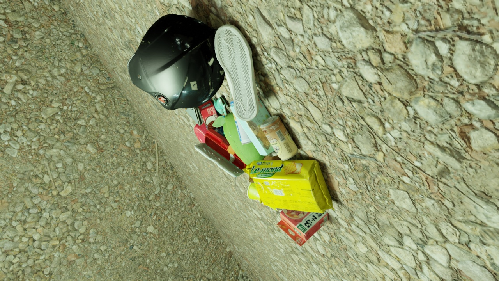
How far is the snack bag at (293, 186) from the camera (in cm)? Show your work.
Edges: (247, 192), (329, 192)
Real span ≈ 23.4 cm
Apparent span = 329 - 247 = 82 px
Focal length ≈ 360 px
Depth = focal length · real span / apparent span = 360 · 23.4 / 82 = 102.7 cm
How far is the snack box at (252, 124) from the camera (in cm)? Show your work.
Edges: (235, 114), (266, 155)
Real span ≈ 14.6 cm
Apparent span = √((266 - 235)² + (155 - 114)²) = 51 px
Depth = focal length · real span / apparent span = 360 · 14.6 / 51 = 103.1 cm
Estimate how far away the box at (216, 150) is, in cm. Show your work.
Edges: (194, 128), (244, 166)
Real span ≈ 22.8 cm
Apparent span = √((244 - 194)² + (166 - 128)²) = 63 px
Depth = focal length · real span / apparent span = 360 · 22.8 / 63 = 130.3 cm
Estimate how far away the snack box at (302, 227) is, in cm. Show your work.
Edges: (277, 223), (325, 223)
Real span ≈ 15.0 cm
Apparent span = 325 - 277 = 48 px
Depth = focal length · real span / apparent span = 360 · 15.0 / 48 = 112.5 cm
